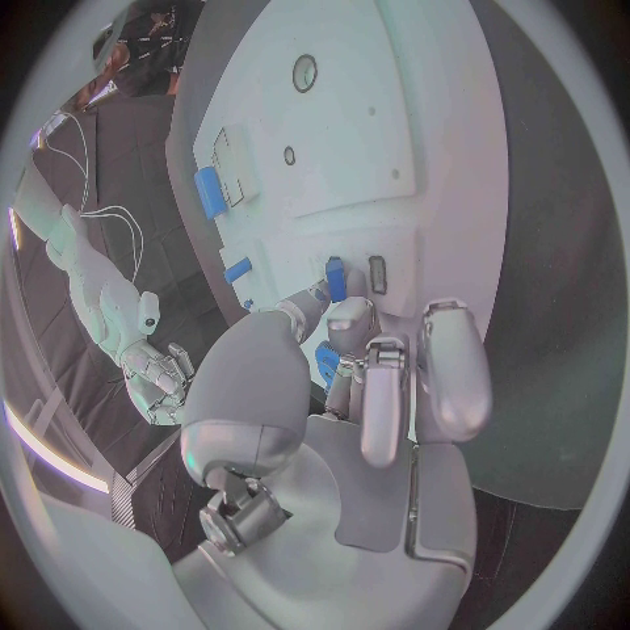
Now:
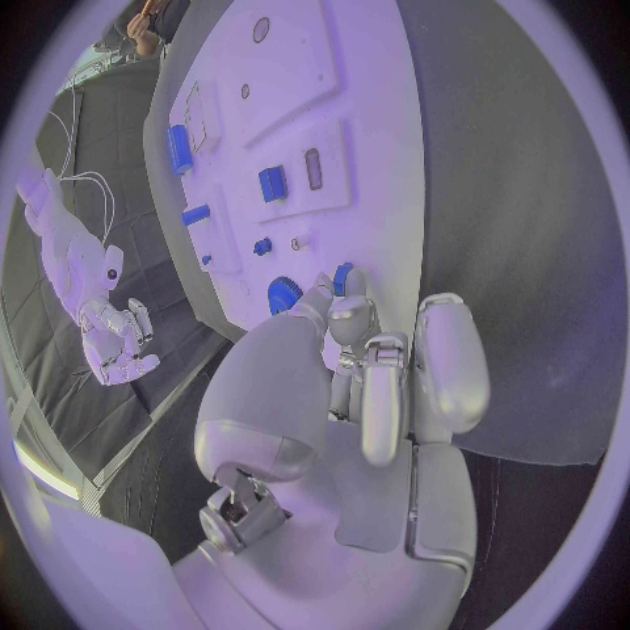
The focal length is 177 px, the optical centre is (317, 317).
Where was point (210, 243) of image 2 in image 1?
[252, 290]
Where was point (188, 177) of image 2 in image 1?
[222, 221]
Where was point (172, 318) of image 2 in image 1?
[206, 325]
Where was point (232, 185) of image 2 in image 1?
[277, 248]
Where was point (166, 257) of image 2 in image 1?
[198, 270]
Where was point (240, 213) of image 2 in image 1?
[287, 275]
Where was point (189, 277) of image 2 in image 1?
[225, 300]
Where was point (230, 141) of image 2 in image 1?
[272, 202]
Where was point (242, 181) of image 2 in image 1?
[288, 248]
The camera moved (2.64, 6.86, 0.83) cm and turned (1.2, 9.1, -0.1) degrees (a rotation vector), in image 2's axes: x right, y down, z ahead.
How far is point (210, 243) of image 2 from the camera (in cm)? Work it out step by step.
Match in image 1: (252, 290)
Lens distortion: too large to triangulate
Depth ≈ 25.4 cm
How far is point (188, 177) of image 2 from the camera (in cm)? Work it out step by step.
Match in image 1: (222, 221)
Lens distortion: too large to triangulate
Depth ≈ 23.1 cm
